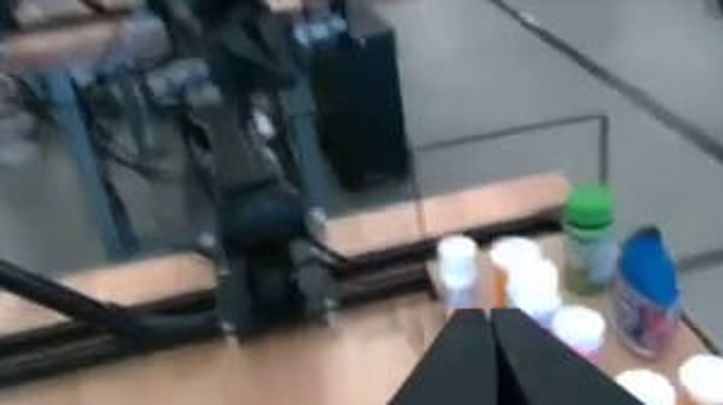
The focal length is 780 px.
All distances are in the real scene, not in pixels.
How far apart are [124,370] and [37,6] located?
180.5 centimetres

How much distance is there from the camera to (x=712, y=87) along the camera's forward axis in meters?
3.21

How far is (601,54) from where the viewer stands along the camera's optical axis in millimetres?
3677

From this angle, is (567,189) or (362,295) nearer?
(362,295)

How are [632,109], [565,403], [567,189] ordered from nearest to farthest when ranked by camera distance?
[565,403] < [567,189] < [632,109]

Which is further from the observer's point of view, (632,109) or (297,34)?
(632,109)

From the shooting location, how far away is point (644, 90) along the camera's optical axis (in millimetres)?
3274

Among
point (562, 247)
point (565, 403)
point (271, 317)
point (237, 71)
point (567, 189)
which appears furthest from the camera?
point (567, 189)

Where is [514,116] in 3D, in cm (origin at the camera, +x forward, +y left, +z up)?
(317.9, -63.7, 35.2)

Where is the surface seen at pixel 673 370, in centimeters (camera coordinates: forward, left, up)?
(63.9, -26.6, -14.3)

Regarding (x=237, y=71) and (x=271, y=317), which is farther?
(x=271, y=317)

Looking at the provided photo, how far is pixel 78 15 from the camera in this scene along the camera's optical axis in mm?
2227

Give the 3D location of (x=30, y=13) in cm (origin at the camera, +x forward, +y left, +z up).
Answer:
(229.1, 93.5, 53.7)

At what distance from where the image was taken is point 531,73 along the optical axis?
3.56m

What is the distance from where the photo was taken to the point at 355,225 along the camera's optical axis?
39.87 inches

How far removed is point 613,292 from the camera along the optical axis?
67.8 centimetres

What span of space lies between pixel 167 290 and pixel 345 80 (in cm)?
182.8

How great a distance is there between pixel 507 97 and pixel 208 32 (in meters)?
2.82

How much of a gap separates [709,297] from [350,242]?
146.6 centimetres

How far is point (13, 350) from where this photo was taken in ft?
2.85

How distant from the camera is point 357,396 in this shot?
74.3 cm

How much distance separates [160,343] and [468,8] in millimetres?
3926

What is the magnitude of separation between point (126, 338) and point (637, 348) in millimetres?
521
